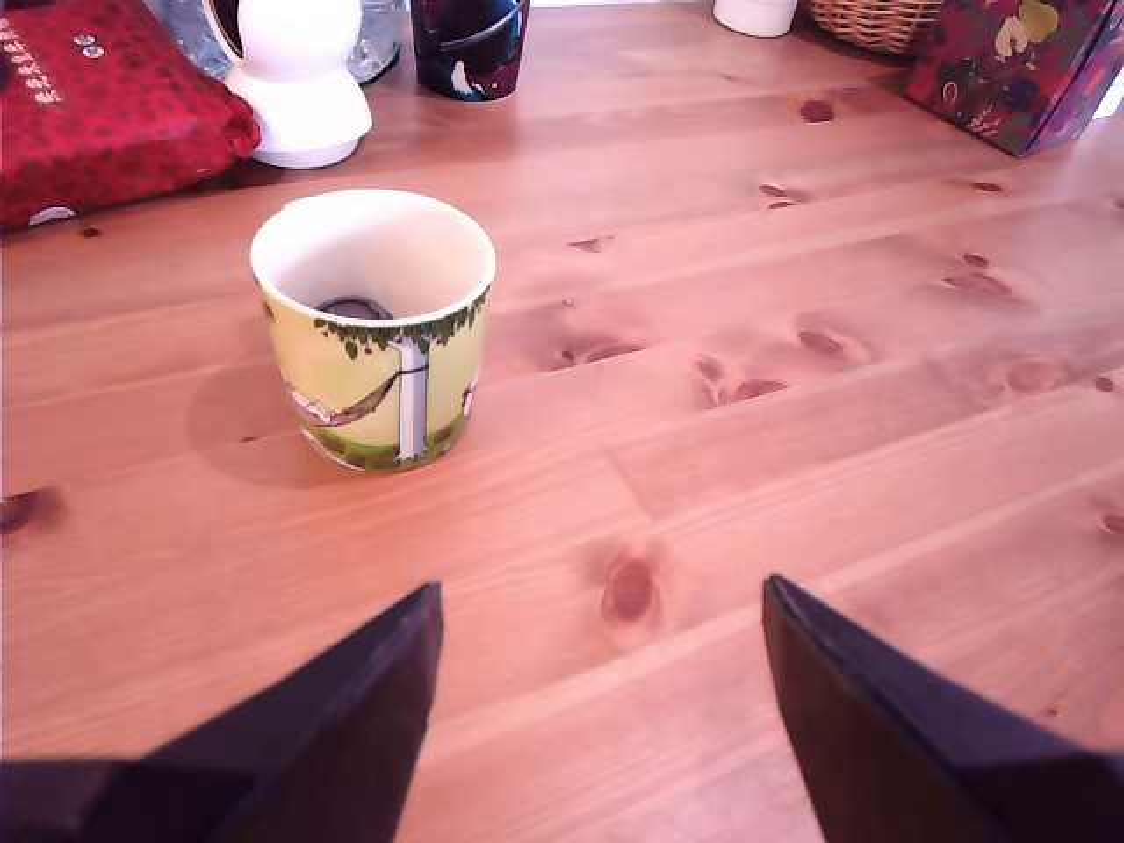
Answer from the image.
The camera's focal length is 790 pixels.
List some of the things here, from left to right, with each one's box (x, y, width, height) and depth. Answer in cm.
red patterned pouch: [0, 0, 260, 228]; 38.9 cm
white figurine: [204, 0, 168, 169]; 44.0 cm
yellow cup: [249, 190, 246, 282]; 32.9 cm
dark round object: [316, 297, 77, 23]; 31.7 cm
black cup: [411, 0, 119, 102]; 51.8 cm
dark red floral box: [908, 0, 216, 156]; 56.9 cm

